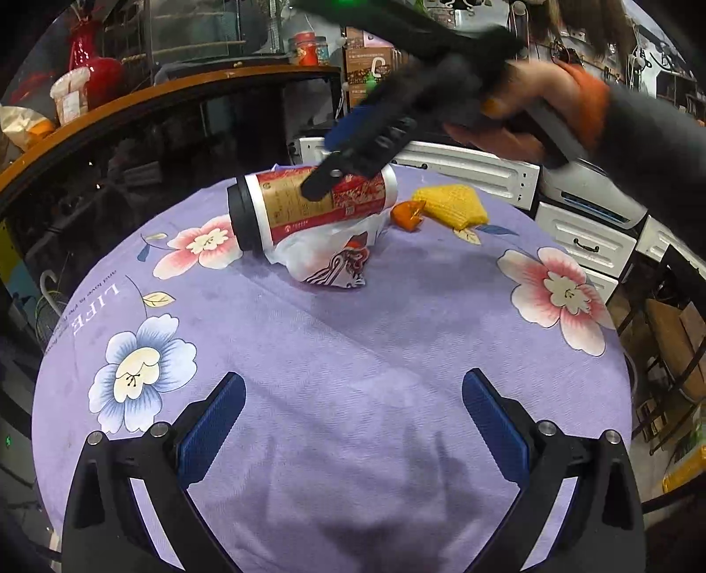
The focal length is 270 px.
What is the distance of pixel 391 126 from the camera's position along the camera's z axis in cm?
11.7

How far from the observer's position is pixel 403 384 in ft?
0.58

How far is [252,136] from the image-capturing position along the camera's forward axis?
123.5 centimetres

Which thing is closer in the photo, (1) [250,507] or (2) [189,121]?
(1) [250,507]

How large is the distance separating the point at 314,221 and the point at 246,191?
75 mm

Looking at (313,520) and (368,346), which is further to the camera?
(368,346)

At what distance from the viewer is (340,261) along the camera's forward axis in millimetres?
237

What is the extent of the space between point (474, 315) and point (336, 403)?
136 millimetres

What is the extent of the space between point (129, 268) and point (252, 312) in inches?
10.61

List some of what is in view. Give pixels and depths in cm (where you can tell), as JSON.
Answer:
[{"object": "white drawer cabinet", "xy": [582, 238], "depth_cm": 63.3}, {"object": "purple floral cloth", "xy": [353, 330], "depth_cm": 21.3}, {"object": "red paper cup", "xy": [300, 207], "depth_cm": 24.7}, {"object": "red vase", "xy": [95, 66]}, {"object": "curved orange-rimmed counter", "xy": [132, 101]}, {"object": "yellow foam net", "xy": [454, 205]}]

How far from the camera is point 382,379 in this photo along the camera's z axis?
0.592 feet

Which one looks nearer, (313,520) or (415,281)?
(313,520)

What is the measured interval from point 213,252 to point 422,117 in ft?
0.97

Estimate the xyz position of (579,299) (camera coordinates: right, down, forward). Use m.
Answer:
(0.246, 0.004, 0.220)

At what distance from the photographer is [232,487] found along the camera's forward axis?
0.12m

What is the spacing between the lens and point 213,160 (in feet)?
4.10

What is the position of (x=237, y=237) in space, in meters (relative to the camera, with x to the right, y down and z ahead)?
(-0.112, -0.056, 0.240)

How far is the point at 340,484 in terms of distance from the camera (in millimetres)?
129
